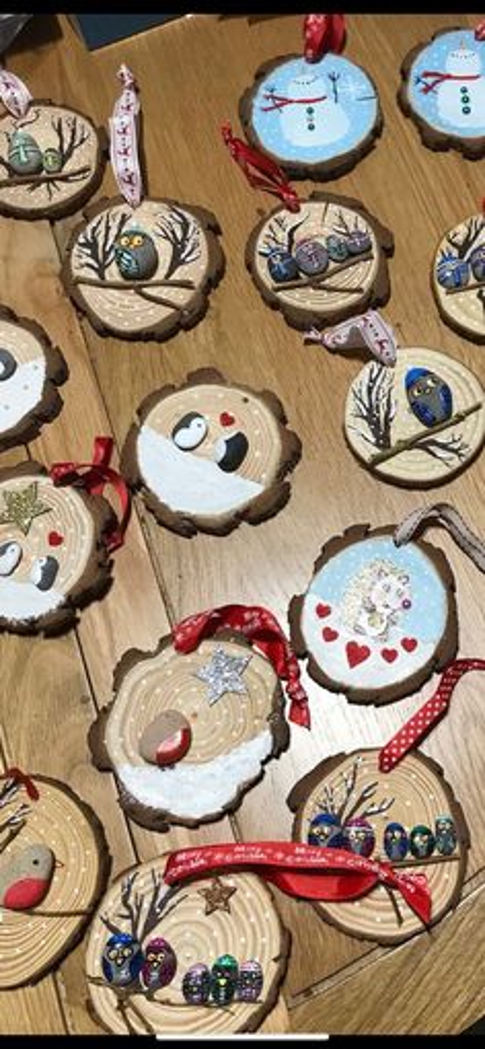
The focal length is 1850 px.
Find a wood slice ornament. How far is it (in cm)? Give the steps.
Position in the image: (140, 249)
Edges: (122, 66), (151, 338)
Span in the image = √((151 - 122)² + (338 - 66)²) = 274 px
Actual span ≈ 15.3 cm
Depth = focal length × actual span / span in the image = 1850 × 15.3 / 274 = 103.3 cm
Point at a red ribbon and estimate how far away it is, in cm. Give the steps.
Position in the image: (305, 871)
Edges: (171, 854), (428, 887)
Span in the image = √((428 - 171)² + (887 - 854)²) = 259 px
Actual span ≈ 12.9 cm
Depth = focal length × actual span / span in the image = 1850 × 12.9 / 259 = 92.1 cm
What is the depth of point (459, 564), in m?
0.982
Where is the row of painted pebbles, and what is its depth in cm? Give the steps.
Position in the image: (393, 838)
Edges: (309, 832), (457, 842)
Span in the image = √((457 - 309)² + (842 - 832)²) = 148 px
Actual span ≈ 7.4 cm
Depth = focal length × actual span / span in the image = 1850 × 7.4 / 148 = 92.5 cm
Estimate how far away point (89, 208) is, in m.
1.062
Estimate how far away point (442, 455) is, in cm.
99.0
